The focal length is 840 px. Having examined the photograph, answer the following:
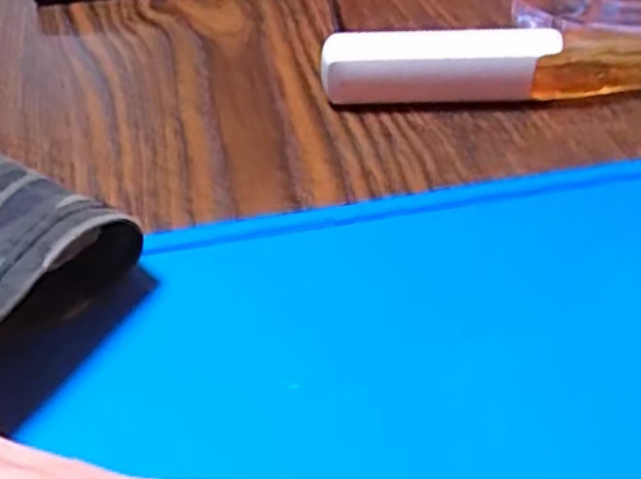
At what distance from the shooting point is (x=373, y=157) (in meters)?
0.236

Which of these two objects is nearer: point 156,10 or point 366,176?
point 366,176

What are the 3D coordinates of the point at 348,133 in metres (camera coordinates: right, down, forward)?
(0.008, -0.031, 0.246)

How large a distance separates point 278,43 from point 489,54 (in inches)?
3.12

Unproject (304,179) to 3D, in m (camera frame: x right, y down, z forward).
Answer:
(-0.004, -0.017, 0.231)

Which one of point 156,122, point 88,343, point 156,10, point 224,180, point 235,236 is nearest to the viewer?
point 88,343

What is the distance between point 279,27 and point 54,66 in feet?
0.261

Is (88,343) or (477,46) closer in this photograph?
(88,343)

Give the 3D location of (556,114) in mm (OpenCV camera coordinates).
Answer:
(71, -38, 252)

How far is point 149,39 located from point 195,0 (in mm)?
31

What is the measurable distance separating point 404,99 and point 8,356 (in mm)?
134

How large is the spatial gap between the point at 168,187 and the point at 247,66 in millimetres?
66

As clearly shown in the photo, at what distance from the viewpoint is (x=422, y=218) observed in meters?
0.215

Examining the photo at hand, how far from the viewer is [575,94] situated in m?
0.253

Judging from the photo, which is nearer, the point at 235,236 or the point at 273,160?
the point at 235,236

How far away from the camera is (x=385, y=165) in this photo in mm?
234

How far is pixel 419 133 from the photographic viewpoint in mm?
246

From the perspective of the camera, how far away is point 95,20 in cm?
31.1

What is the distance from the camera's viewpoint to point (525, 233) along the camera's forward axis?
218 millimetres

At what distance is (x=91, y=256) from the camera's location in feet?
0.660

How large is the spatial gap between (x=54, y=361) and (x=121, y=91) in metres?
0.114

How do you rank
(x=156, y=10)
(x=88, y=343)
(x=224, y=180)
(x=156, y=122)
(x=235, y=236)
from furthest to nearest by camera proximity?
(x=156, y=10) > (x=156, y=122) > (x=224, y=180) > (x=235, y=236) > (x=88, y=343)

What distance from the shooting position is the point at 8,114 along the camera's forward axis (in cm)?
26.4
